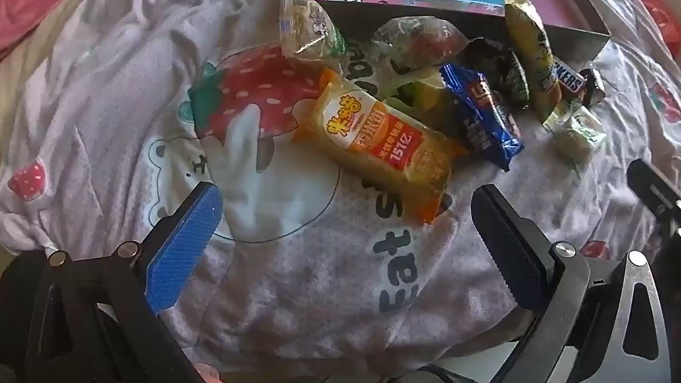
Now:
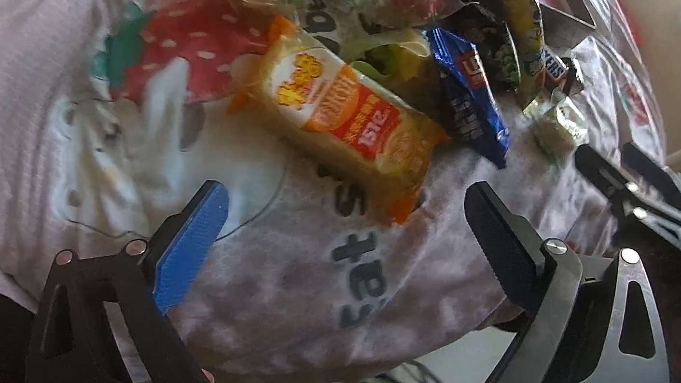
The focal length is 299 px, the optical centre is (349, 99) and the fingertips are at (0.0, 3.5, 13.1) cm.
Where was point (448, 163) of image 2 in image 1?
[471, 174]
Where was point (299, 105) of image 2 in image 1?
[344, 133]
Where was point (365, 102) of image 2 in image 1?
[393, 127]
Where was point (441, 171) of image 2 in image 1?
[465, 180]
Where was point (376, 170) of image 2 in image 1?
[405, 179]
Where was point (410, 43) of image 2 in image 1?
[429, 78]
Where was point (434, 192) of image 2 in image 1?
[459, 197]
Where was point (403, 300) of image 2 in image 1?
[435, 290]
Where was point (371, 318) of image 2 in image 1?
[407, 305]
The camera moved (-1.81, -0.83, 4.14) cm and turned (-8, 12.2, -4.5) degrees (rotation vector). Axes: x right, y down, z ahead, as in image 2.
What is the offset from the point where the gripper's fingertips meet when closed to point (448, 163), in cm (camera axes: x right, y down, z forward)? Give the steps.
Same point in image 1: (471, 174)
Lens distortion: too large to triangulate
Depth by eye ≈ 15.5 cm
Right of the camera ≈ 5.4 cm
Down from the camera ≈ 3.5 cm
Offset = (right, down, depth) − fingertips = (5.4, 3.5, 15.5) − (0.0, 3.5, 13.1) = (5.4, 0.0, 2.4) cm
Would closing now pinch that exact spot? no
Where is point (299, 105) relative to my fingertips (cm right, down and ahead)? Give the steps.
Same point in image 1: (344, 133)
Lens distortion: small
Corrected for the turn = (344, 133) rotated by (8, -12.2, 4.5) degrees = (278, 88)
Shift in x = 278 − 299 = -21 px
Pixels from centre = 278 − 349 = -71 px
Depth = (focal length × move right − pixels from centre × move ahead) ÷ shift = (299 × (-1.81) − (-71) × 4.14) ÷ (-21) = (-541.19 − (-293.94)) ÷ (-21) = -247.25 ÷ (-21) = 11.8 cm
Right of the camera = (x − centre x) × depth ÷ focal length = (299 − 349) × 11.8 ÷ 299 = -2.0 cm
Down from the camera = (y − centre y) × depth ÷ focal length = (105 − 99) × 11.8 ÷ 299 = 0.2 cm
Offset = (right, down, depth) − fingertips = (-2.0, 0.2, 11.8) − (0.0, 3.5, 13.1) = (-2.0, -3.3, -1.3) cm
Would closing now pinch that exact spot? no
